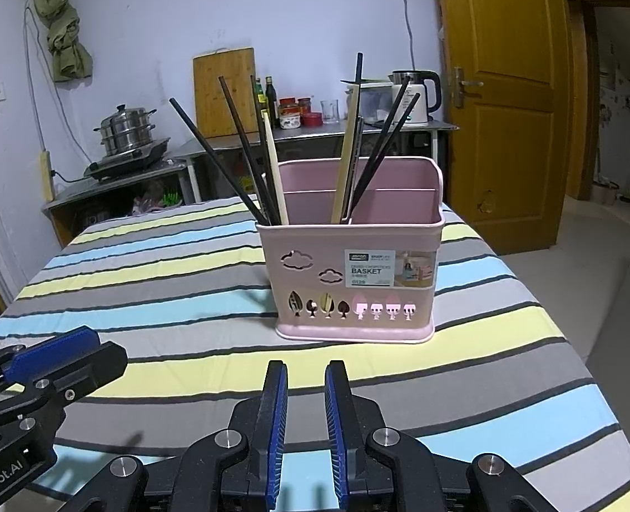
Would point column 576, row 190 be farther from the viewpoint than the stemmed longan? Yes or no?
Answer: Not in view
Of the striped tablecloth located at column 172, row 302 and point column 487, row 440, which one is farther from the camera?
Answer: The striped tablecloth located at column 172, row 302
Where in the image do you see the pink utensil basket, and how far from the camera (in centimetres)?
Answer: column 356, row 274, 27 centimeters
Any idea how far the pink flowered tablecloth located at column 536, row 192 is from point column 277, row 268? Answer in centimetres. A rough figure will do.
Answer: Can't see any pink flowered tablecloth
Estimate depth: the wooden door. Answer in centimetres. A rough figure will do.
Answer: 127 centimeters
